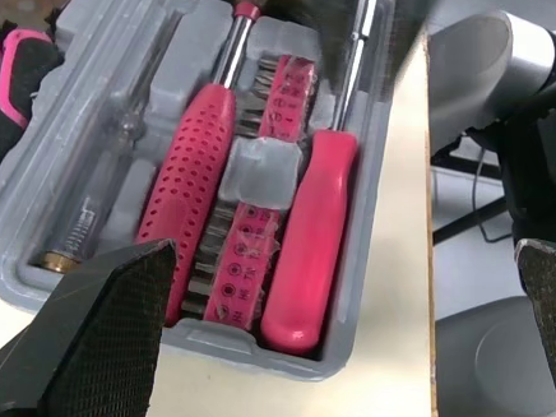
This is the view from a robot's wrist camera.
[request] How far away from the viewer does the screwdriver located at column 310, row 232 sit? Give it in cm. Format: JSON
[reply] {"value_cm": 18.1}
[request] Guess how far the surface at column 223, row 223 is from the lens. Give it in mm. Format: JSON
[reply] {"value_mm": 188}
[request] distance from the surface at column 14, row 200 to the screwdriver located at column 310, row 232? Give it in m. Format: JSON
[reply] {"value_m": 0.102}
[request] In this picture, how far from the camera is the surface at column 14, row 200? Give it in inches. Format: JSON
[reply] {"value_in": 6.8}
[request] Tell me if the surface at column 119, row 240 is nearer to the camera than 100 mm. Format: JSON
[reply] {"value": false}
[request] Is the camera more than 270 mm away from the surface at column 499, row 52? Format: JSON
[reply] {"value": true}
